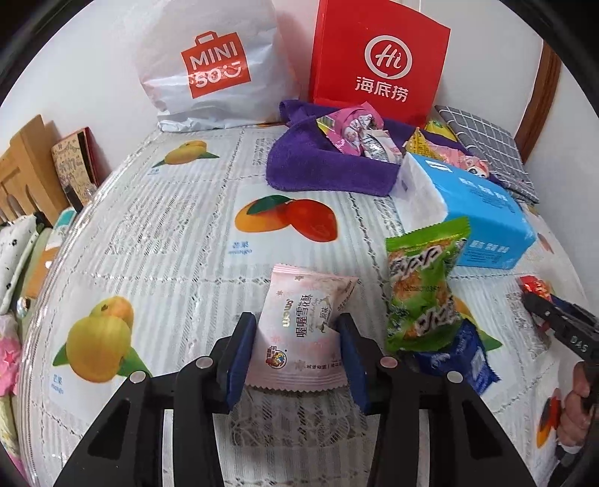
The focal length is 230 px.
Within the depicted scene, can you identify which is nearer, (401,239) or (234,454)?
(234,454)

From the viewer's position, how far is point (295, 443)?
0.279 feet

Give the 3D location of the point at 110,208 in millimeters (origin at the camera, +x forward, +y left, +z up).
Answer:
(179, 192, 53)

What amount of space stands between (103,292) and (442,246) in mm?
225

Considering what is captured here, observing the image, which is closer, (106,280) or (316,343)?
(316,343)

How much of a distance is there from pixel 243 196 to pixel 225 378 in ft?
0.535

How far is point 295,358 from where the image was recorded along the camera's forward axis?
4.12 inches

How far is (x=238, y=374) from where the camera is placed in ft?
0.257

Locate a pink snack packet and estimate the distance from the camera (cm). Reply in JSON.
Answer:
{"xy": [303, 330], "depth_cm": 10.9}

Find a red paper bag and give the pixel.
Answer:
(378, 60)

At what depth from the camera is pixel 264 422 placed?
0.091 meters

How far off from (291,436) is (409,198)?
197 mm

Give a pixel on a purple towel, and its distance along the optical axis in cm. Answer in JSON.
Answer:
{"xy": [330, 165], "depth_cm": 19.6}

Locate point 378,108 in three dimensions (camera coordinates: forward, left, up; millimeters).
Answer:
(320, -147, 265)

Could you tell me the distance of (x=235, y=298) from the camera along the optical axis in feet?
0.444

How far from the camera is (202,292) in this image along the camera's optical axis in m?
0.135

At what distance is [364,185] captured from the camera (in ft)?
0.690

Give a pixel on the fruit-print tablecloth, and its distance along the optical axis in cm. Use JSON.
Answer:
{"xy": [169, 244], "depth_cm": 15.7}

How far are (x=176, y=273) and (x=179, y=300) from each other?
0.021m

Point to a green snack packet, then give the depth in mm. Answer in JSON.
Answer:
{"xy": [423, 289], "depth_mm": 109}

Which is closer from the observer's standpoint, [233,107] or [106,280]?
[106,280]

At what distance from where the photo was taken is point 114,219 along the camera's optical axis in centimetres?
17.0

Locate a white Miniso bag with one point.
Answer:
(213, 64)
